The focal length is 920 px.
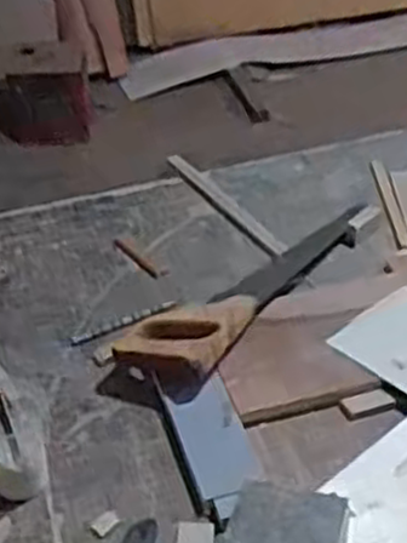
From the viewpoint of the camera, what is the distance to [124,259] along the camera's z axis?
110.5 centimetres

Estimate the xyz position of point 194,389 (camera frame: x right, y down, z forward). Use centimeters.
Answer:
(-0.9, 11.5, 89.4)

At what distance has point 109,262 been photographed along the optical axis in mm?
1109

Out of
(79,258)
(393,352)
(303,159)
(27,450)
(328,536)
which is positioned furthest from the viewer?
(303,159)

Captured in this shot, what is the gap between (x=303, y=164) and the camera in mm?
1294

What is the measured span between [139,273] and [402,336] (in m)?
0.312

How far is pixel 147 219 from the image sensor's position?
118.3 centimetres

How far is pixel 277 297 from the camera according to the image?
3.307 feet

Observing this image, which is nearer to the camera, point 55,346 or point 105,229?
point 55,346

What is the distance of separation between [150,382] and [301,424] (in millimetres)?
152

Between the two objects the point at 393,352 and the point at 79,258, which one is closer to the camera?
the point at 393,352

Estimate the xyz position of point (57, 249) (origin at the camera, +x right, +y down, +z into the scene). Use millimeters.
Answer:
(-180, -27, 1153)

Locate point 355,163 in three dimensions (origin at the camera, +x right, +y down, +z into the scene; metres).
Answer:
(0.212, -0.151, 1.284)

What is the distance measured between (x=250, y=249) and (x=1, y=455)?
42.5 cm

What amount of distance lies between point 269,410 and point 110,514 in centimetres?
18.5

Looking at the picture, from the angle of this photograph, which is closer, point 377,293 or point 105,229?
point 377,293

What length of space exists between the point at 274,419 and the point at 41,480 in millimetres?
225

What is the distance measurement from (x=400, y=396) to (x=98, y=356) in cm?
31.0

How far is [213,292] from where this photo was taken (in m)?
1.035

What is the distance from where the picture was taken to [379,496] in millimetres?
793

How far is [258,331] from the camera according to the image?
3.150ft

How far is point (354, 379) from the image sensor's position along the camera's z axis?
90.5cm

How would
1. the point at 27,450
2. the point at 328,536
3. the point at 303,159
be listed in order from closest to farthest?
the point at 328,536 → the point at 27,450 → the point at 303,159
